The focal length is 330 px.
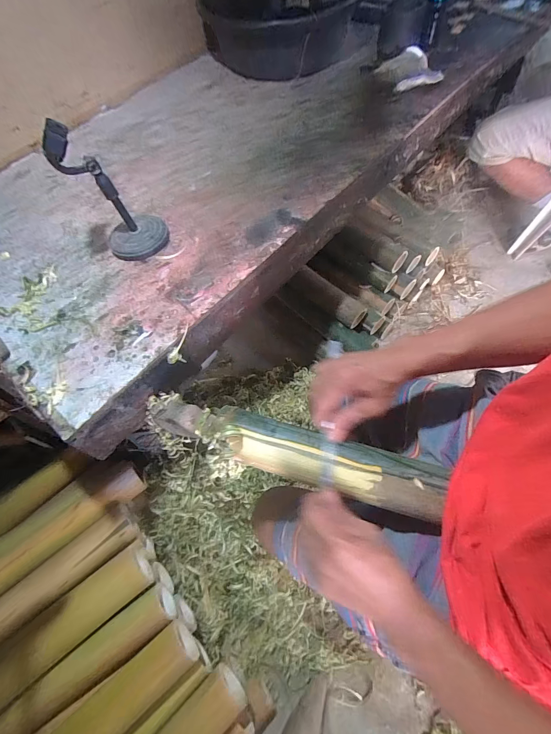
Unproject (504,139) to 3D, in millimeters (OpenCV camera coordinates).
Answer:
(698, -693, 1010)

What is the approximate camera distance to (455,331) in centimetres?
39.7

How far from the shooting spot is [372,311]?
1029mm

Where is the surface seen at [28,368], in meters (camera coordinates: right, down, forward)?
(-0.372, 0.002, 0.500)

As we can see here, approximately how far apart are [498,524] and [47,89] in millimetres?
1165

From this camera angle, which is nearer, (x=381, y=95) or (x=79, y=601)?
(x=79, y=601)

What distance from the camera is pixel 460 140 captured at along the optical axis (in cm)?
169.4

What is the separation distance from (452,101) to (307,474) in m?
1.05

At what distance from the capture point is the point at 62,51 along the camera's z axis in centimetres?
77.0

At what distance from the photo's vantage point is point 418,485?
380 mm

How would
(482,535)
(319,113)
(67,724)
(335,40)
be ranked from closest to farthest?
(482,535) < (67,724) < (319,113) < (335,40)

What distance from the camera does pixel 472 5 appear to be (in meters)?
1.12

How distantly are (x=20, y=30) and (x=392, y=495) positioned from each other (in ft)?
3.57

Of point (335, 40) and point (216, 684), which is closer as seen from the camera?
point (216, 684)

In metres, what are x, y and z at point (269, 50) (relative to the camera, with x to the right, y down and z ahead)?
(-0.016, -0.815, 0.854)

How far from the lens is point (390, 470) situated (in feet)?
1.28

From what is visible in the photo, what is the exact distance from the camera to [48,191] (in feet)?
2.36

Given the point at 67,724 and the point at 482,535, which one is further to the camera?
the point at 67,724

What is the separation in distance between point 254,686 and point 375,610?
566 mm

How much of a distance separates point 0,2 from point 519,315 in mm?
1022

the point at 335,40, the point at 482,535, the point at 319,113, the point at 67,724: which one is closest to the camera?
the point at 482,535

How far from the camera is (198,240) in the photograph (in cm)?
61.0

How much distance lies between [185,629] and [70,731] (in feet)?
0.66
